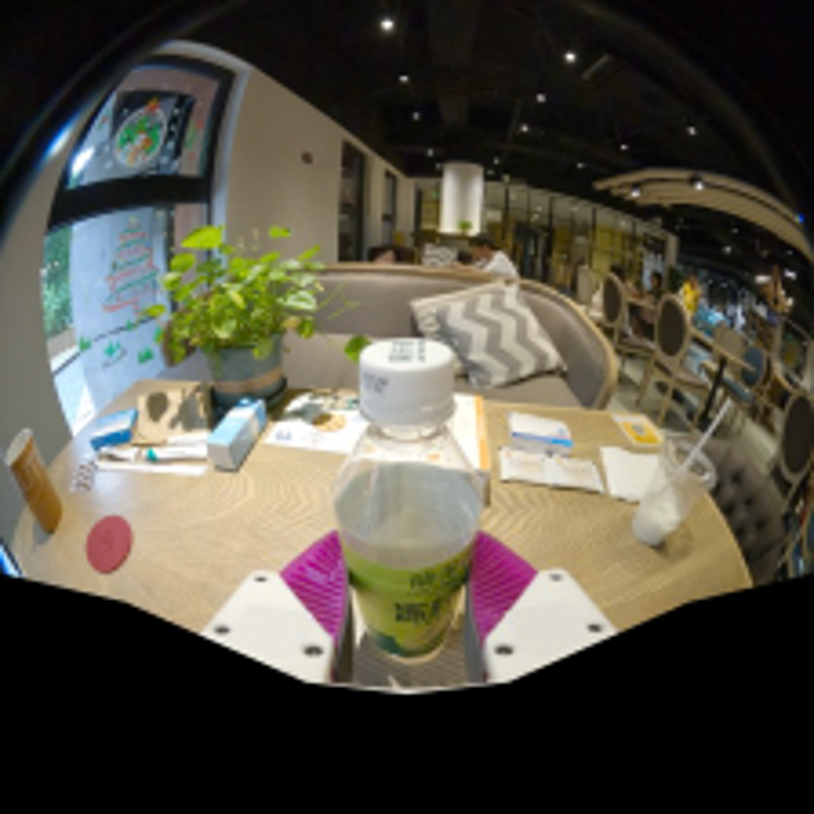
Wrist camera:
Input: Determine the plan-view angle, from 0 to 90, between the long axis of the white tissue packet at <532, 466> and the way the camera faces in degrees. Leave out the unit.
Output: 80
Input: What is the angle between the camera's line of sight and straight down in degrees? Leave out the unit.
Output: 59
